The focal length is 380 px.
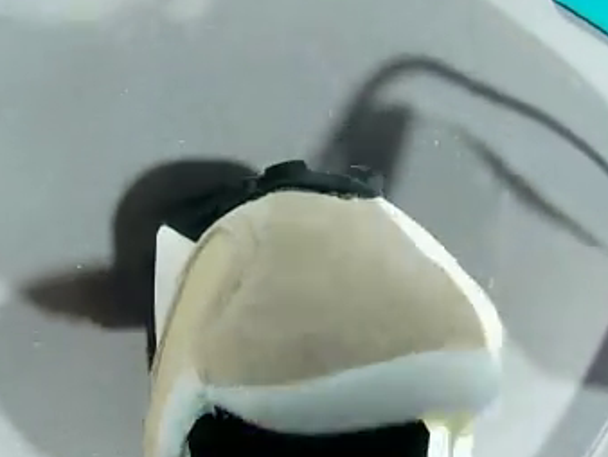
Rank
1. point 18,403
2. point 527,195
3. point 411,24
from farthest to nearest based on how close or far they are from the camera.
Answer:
point 527,195 → point 411,24 → point 18,403

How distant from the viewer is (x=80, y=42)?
5.08 inches

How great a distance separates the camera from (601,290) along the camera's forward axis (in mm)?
221

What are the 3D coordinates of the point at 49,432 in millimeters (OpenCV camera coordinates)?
(-121, 96, 132)

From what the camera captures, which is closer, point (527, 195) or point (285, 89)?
point (285, 89)

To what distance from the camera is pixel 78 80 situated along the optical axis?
13.1 cm

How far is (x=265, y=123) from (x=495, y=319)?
15.2 centimetres

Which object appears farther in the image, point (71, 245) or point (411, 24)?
point (411, 24)

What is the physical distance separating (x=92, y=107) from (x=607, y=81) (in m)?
0.344

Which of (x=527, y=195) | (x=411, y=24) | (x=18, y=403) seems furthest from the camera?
(x=527, y=195)

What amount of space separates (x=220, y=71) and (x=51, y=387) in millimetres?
158

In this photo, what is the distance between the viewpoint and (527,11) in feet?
0.624

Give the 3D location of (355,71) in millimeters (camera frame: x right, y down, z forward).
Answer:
(23, -71, 161)

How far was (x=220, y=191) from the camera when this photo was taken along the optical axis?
0.490 feet

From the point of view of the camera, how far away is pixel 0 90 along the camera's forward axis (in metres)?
0.120

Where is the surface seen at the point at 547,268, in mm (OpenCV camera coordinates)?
(150, 25, 200)

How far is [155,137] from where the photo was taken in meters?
0.141

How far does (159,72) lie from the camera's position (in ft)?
0.458

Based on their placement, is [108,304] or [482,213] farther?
[482,213]

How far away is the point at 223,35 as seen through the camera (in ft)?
0.477

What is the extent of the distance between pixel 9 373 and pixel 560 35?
1.250 feet

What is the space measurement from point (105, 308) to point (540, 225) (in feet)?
0.759
